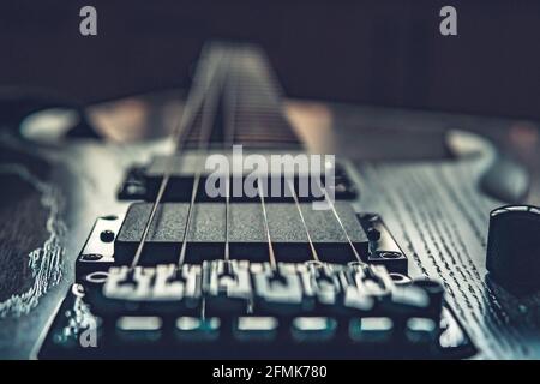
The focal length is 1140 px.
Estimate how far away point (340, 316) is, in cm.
27.8
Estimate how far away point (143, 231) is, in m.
0.32
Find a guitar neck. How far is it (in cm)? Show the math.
Pixel: (245, 102)
Endpoints: (227, 46), (259, 147)
Span in pixels = sqrt((259 - 227)^2 + (147 - 46)^2) = 106 px
Real span ≈ 4.9 cm
Depth = focal length * real span / span in pixels = 1140 * 4.9 / 106 = 52.7 cm
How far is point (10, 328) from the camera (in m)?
0.29
